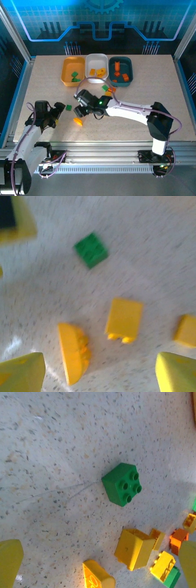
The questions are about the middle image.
How far is the small yellow brick located at (188, 330) beyond where the jaws currently end, along the gripper axis? A rough figure will do.

approx. 0.08 m

Does the small yellow brick located at (188, 330) appear on the left or right relative to the tool tip?

right

